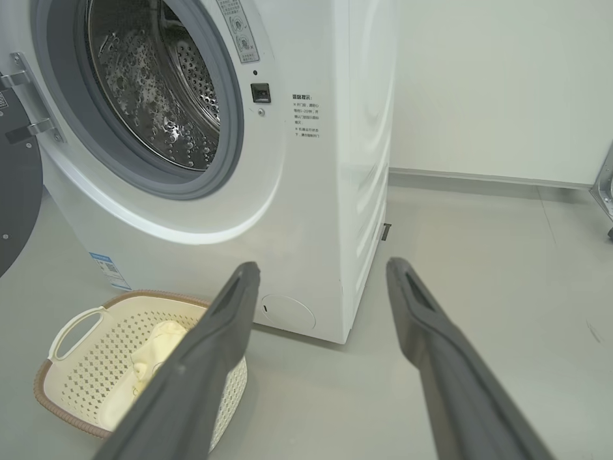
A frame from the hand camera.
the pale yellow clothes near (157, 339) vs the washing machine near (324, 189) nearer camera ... The washing machine.
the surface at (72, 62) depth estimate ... 488 mm.
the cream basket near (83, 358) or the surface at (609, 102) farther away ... The surface at (609, 102).
